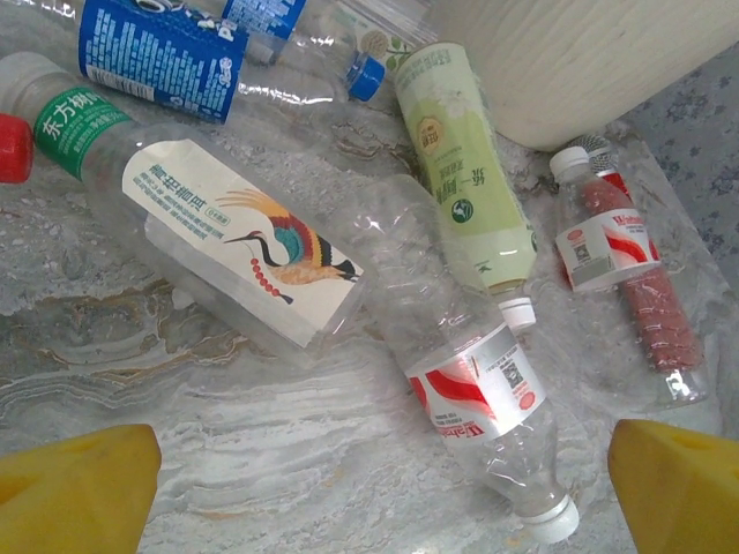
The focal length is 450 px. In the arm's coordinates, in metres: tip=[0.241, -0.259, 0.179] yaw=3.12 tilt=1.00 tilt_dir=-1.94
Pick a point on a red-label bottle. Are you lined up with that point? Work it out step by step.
Red-label bottle: at (476, 390)
Going straight down, the gripper lands at: (227, 477)
Gap right in the picture ≈ 0.111 m
Gap up in the picture ≈ 0.043 m
Picture right, in the arm's axes = (cos(yaw), sin(yaw)) = (cos(3.12), sin(3.12)) = (-1.000, 0.022)
Picture up, in the arm's axes = (-sin(yaw), cos(yaw)) = (-0.022, -1.000)
Move = gap right × picture right + gap up × picture up = 0.111 × (-1.000, 0.022) + 0.043 × (-0.022, -1.000) = (-0.112, -0.041) m
Goal = tip + move = (0.241, -0.259) + (-0.112, -0.041) = (0.129, -0.300) m
Length of the move = √((-0.112)² + (-0.041)²) = 0.119 m
Lined up (within 0.02 m)? 0.119 ≥ 0.02, so no
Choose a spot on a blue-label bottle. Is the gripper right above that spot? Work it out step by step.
Blue-label bottle: at (161, 58)
Going straight down, the gripper lands at: (227, 477)
Gap right in the picture ≈ -0.074 m
Gap up in the picture ≈ 0.196 m
Picture right, in the arm's axes = (cos(yaw), sin(yaw)) = (cos(3.12), sin(3.12)) = (-1.000, 0.022)
Picture up, in the arm's axes = (-sin(yaw), cos(yaw)) = (-0.022, -1.000)
Move = gap right × picture right + gap up × picture up = -0.074 × (-1.000, 0.022) + 0.196 × (-0.022, -1.000) = (0.070, -0.198) m
Goal = tip + move = (0.241, -0.259) + (0.070, -0.198) = (0.311, -0.457) m
Length of the move = √(0.070² + (-0.198)²) = 0.210 m
Lined up (within 0.02 m)? 0.210 ≥ 0.02, so no
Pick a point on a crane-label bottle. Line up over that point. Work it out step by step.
Crane-label bottle: at (232, 238)
Going straight down, the gripper lands at: (227, 477)
Gap right in the picture ≈ -0.023 m
Gap up in the picture ≈ 0.098 m
Picture right, in the arm's axes = (cos(yaw), sin(yaw)) = (cos(3.12), sin(3.12)) = (-1.000, 0.022)
Picture up, in the arm's axes = (-sin(yaw), cos(yaw)) = (-0.022, -1.000)
Move = gap right × picture right + gap up × picture up = -0.023 × (-1.000, 0.022) + 0.098 × (-0.022, -1.000) = (0.021, -0.099) m
Goal = tip + move = (0.241, -0.259) + (0.021, -0.099) = (0.262, -0.358) m
Length of the move = √(0.021² + (-0.099)²) = 0.101 m
Lined up before moving (within 0.02 m)? 0.101 ≥ 0.02, so no
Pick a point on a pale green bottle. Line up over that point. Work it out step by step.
Pale green bottle: at (455, 173)
Going straight down, the gripper lands at: (227, 477)
Gap right in the picture ≈ 0.116 m
Gap up in the picture ≈ 0.194 m
Picture right, in the arm's axes = (cos(yaw), sin(yaw)) = (cos(3.12), sin(3.12)) = (-1.000, 0.022)
Picture up, in the arm's axes = (-sin(yaw), cos(yaw)) = (-0.022, -1.000)
Move = gap right × picture right + gap up × picture up = 0.116 × (-1.000, 0.022) + 0.194 × (-0.022, -1.000) = (-0.120, -0.191) m
Goal = tip + move = (0.241, -0.259) + (-0.120, -0.191) = (0.121, -0.450) m
Length of the move = √((-0.120)² + (-0.191)²) = 0.226 m
Lined up before moving (within 0.02 m)? 0.226 ≥ 0.02, so no
